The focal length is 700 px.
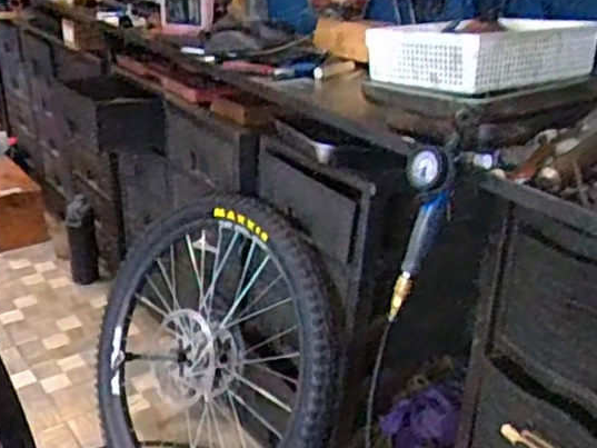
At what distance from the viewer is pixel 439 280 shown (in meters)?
1.184

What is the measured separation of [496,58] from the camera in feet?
3.366

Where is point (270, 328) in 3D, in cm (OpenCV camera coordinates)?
(-6.5, 24.5, 164.6)

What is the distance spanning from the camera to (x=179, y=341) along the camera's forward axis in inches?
58.54

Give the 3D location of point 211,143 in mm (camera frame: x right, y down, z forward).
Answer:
(-198, -183, 1623)

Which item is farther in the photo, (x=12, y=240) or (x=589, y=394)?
(x=12, y=240)

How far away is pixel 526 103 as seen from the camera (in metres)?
1.081

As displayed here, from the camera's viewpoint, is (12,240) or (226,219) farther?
(12,240)

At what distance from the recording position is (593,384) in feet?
3.031

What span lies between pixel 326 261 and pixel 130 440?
2.023ft

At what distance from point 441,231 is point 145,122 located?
108.5 cm

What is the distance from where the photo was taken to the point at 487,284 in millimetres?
1076

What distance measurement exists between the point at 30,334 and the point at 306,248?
120.3cm

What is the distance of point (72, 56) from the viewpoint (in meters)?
2.203

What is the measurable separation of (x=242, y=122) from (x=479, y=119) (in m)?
0.636

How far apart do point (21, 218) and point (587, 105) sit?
201.0 centimetres

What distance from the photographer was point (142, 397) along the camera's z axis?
183.4 cm

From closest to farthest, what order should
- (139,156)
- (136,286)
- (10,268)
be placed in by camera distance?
1. (136,286)
2. (139,156)
3. (10,268)

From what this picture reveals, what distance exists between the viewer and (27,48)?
2.593 metres

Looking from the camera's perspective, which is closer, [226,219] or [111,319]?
[226,219]

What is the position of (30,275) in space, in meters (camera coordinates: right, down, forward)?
(-0.935, 0.179, 2.484)

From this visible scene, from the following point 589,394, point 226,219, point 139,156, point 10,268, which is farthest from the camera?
point 10,268

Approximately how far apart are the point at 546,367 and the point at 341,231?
46.6cm
